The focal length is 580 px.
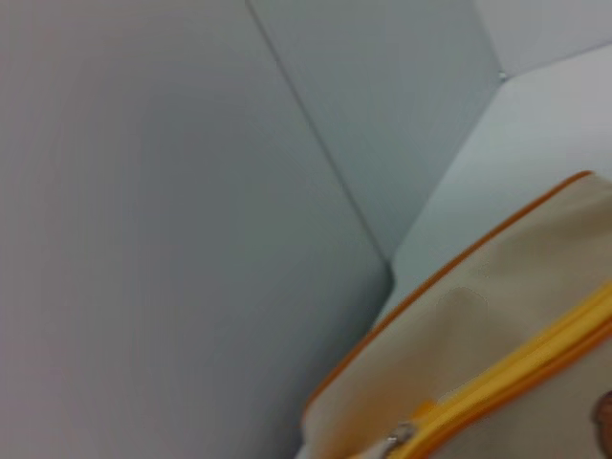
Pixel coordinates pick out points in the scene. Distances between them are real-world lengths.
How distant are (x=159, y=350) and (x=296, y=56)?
273 mm

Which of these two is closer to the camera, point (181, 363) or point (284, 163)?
point (181, 363)

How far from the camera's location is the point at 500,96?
2.605ft

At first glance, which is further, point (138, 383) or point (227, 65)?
point (227, 65)

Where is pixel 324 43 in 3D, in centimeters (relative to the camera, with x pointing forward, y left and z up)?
(53.1, -2.3, 17.1)

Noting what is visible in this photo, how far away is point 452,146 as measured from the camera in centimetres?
70.1

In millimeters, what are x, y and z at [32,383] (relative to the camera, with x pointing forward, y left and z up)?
(319, 145, -82)

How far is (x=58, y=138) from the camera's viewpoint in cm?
34.0

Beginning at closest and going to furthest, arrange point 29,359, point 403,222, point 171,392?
1. point 29,359
2. point 171,392
3. point 403,222

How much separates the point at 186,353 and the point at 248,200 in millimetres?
124

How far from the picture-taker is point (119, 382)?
35.5cm

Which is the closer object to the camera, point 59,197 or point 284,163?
point 59,197

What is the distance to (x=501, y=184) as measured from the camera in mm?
603

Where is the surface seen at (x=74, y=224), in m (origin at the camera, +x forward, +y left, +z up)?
(0.343, 0.132, 0.005)

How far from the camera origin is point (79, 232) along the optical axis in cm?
34.5

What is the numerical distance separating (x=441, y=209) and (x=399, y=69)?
0.156 m

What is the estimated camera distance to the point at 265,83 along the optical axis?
0.468m

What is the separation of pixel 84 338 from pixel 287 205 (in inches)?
7.70

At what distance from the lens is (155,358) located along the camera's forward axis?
375 millimetres

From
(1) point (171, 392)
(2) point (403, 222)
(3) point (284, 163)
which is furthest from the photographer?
(2) point (403, 222)

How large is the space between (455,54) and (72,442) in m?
0.602

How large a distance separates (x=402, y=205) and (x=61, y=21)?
0.372 m

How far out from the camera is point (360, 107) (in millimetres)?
564
